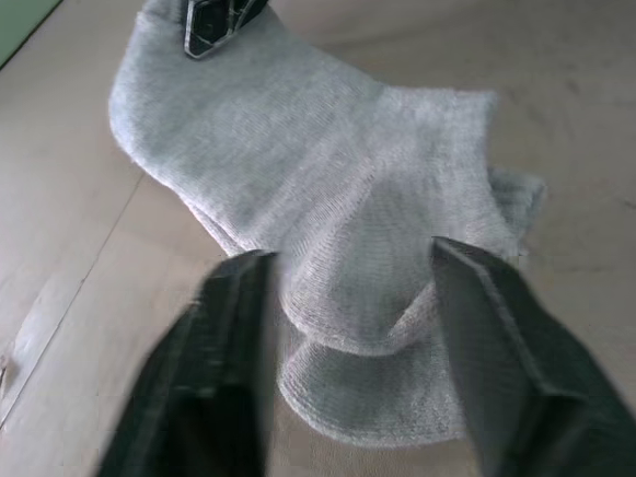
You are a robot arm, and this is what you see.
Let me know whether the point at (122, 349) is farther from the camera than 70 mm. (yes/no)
Yes
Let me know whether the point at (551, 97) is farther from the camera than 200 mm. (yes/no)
No
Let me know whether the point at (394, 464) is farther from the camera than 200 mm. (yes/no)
No
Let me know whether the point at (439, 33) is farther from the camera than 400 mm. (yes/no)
No
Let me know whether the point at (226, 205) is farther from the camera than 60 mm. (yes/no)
Yes
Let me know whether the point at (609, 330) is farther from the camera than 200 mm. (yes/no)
No
